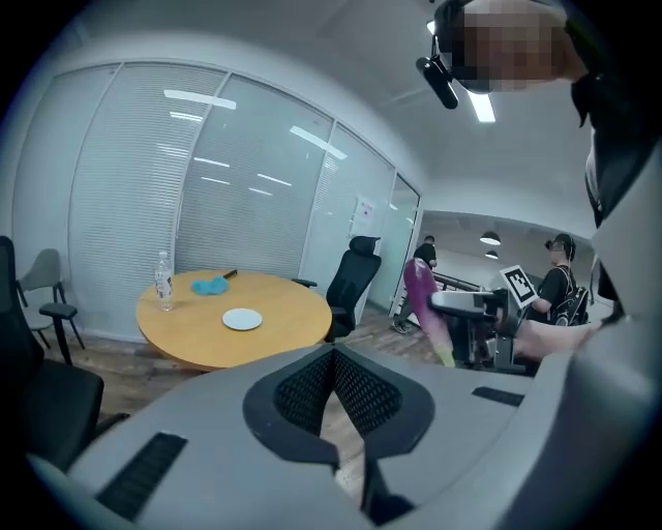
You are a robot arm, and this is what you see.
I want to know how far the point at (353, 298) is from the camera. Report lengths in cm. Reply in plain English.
The point at (353, 298) sits 115 centimeters from the camera.

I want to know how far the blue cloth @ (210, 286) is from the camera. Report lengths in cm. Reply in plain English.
The blue cloth @ (210, 286) sits 70 centimeters from the camera.

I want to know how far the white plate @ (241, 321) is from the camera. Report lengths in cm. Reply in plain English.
The white plate @ (241, 321) sits 54 centimeters from the camera.

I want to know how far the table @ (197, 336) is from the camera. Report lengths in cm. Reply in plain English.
The table @ (197, 336) sits 39 centimeters from the camera.

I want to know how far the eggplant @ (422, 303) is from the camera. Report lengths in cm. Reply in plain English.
The eggplant @ (422, 303) sits 20 centimeters from the camera.

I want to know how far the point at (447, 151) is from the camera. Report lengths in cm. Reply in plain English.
The point at (447, 151) sits 225 centimeters from the camera.

